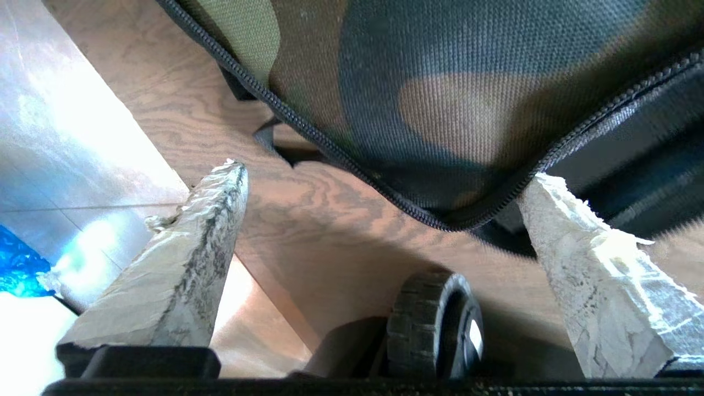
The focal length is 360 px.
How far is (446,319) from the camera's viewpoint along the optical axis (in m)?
0.349

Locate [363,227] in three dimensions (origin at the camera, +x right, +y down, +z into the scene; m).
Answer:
(0.012, 0.029, 0.416)

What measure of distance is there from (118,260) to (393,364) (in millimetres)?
852

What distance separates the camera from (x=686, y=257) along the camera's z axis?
26.7 centimetres

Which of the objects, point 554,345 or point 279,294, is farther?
point 279,294

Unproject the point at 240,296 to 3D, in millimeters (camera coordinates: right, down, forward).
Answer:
(-228, 189, 713)

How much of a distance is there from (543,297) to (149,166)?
1.825 feet

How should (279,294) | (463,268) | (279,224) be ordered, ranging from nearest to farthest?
(463,268)
(279,224)
(279,294)

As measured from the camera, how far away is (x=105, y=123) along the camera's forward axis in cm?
51.6

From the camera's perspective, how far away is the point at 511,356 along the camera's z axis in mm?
443

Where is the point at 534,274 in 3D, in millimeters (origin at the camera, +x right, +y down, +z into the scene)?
(178, 71, 346)

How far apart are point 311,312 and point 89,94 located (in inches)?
18.69

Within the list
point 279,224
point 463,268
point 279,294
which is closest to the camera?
point 463,268

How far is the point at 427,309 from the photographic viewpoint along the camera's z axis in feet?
1.120

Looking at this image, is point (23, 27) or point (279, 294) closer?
point (23, 27)

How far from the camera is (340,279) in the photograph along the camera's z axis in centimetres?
51.5

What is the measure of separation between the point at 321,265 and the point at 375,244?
0.396ft

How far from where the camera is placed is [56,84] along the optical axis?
506 millimetres

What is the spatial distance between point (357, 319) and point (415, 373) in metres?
0.253

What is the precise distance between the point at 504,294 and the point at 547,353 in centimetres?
10.1

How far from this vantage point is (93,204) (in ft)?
2.380

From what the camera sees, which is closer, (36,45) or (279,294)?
(36,45)

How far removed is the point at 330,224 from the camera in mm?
440
